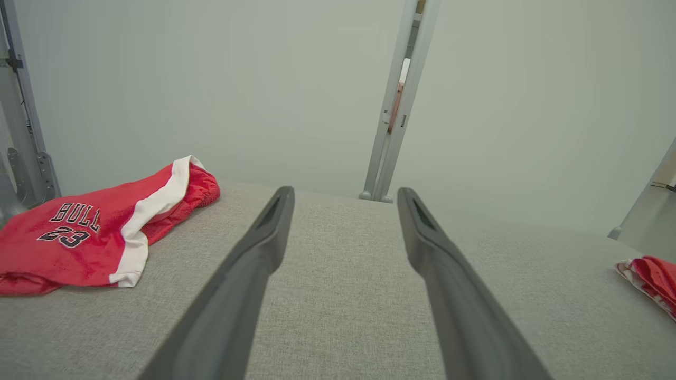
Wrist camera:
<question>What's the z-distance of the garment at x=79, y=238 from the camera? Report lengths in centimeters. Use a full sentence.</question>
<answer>Relative to the camera, the garment at x=79, y=238 sits at a depth of 27.3 centimeters.</answer>
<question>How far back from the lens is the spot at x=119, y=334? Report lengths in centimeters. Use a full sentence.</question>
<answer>The spot at x=119, y=334 sits 20.8 centimeters from the camera.</answer>
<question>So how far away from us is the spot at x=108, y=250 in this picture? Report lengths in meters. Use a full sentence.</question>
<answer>Along the camera's viewing axis, the spot at x=108, y=250 is 0.272 meters out.</answer>
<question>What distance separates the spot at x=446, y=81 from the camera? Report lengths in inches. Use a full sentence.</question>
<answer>The z-distance from the camera to the spot at x=446, y=81 is 27.9 inches.</answer>
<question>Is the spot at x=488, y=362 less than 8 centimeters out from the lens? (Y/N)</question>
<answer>Y</answer>
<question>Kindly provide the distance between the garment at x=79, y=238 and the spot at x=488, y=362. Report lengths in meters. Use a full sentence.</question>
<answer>Going straight from the garment at x=79, y=238 to the spot at x=488, y=362 covers 0.387 meters.</answer>
